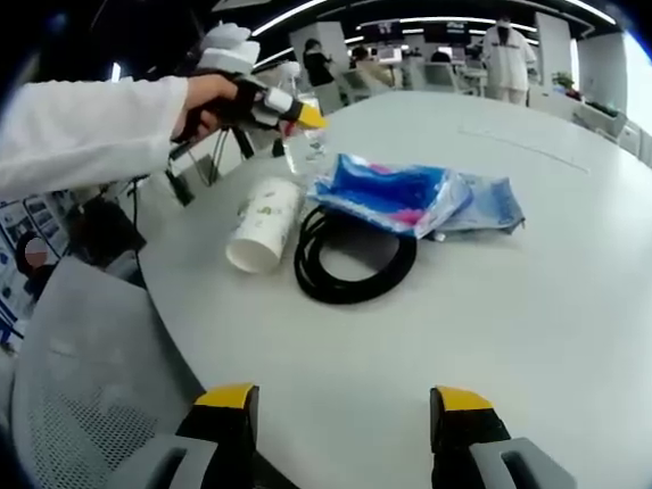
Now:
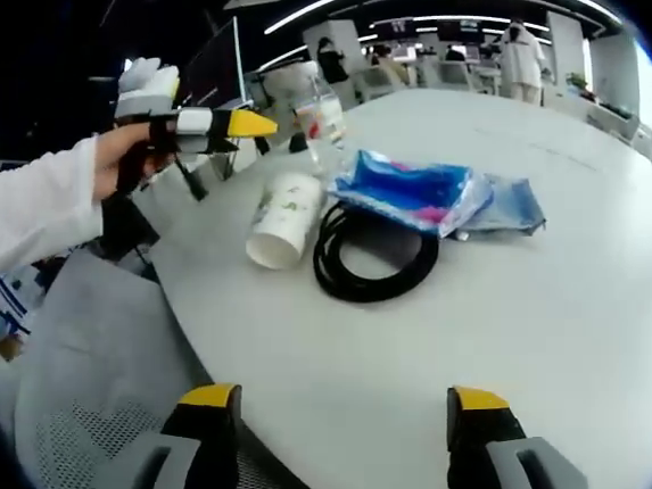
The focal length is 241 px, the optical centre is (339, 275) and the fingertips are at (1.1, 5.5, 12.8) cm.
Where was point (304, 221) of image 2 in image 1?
[280, 225]
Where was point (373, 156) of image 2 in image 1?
[352, 159]
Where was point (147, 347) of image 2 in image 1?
[135, 353]
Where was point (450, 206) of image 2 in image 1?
[426, 207]
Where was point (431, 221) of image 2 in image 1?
[408, 223]
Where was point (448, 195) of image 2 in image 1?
[425, 197]
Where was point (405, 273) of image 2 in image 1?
[383, 274]
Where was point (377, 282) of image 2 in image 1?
[356, 284]
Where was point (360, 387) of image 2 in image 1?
[342, 388]
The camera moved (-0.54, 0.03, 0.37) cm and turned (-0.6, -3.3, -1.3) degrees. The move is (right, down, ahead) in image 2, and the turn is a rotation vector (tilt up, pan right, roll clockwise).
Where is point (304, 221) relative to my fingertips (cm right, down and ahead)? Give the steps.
Same point in image 1: (280, 225)
Lens distortion: small
With the camera's turn undone = (280, 225) rotated by (0.6, 3.3, 1.3) degrees = (296, 222)
Shift in x = 296 - 304 = -8 px, too small to triangulate
Estimated depth ≈ 21.1 cm
Right of the camera = (x - centre x) · depth / focal length = (304 - 339) · 21.1 / 241 = -3.1 cm
Down from the camera = (y - centre y) · depth / focal length = (221 - 275) · 21.1 / 241 = -4.7 cm
Offset = (right, down, depth) - fingertips = (-3.1, -4.7, 21.1) - (1.1, 5.5, 12.8) = (-4.2, -10.2, 8.3) cm
Between the fingers? no
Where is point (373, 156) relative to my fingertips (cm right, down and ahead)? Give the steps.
Same point in image 1: (352, 159)
Lens distortion: small
With the camera's turn undone = (352, 159) rotated by (0.6, 3.3, 1.3) degrees = (369, 156)
Shift in x = 369 - 373 = -4 px, too small to triangulate
Estimated depth ≈ 23.3 cm
Right of the camera ≈ 3.7 cm
Down from the camera ≈ -12.7 cm
Offset = (right, down, depth) - fingertips = (3.7, -12.7, 23.3) - (1.1, 5.5, 12.8) = (2.6, -18.2, 10.5) cm
Between the fingers? no
